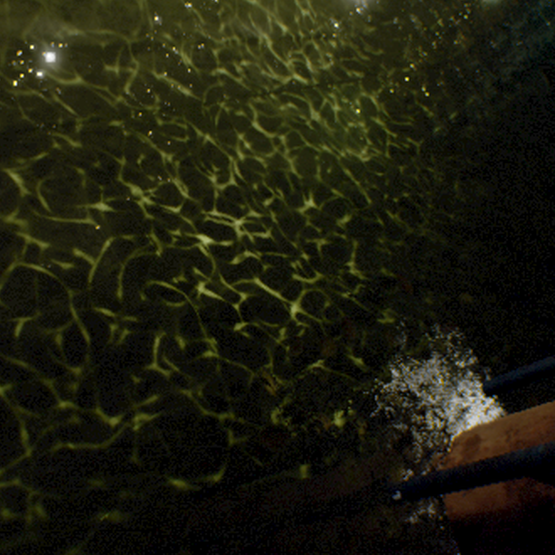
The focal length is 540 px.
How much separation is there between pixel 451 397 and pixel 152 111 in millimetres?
7330

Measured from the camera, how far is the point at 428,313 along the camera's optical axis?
10.7 m

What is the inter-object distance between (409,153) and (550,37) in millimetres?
3606

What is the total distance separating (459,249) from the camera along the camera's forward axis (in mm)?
13048

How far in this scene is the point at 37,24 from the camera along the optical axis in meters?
7.86

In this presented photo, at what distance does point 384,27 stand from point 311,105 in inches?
217

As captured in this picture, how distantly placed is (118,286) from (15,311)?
1.45 m

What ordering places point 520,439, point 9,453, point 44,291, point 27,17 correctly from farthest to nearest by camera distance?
1. point 27,17
2. point 44,291
3. point 9,453
4. point 520,439

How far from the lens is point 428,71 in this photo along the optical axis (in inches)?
642

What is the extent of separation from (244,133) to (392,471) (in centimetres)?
882

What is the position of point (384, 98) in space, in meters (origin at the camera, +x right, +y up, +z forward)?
(2.71, 4.75, 15.00)

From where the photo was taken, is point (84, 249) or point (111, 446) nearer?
point (111, 446)

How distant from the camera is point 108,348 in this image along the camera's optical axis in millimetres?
6667

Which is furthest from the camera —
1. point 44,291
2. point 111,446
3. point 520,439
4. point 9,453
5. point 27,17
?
point 27,17

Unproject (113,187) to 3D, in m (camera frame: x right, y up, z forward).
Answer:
(-2.48, 1.36, 7.80)

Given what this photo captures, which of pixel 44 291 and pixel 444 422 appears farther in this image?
pixel 444 422

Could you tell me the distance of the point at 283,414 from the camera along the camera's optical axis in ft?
24.6

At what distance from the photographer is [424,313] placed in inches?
421

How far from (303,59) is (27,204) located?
27.4ft

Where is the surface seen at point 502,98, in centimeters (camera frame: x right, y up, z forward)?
(604, 496, 1625)

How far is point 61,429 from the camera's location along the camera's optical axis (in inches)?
228

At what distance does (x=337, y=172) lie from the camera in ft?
38.4

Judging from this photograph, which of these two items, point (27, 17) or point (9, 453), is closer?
point (9, 453)
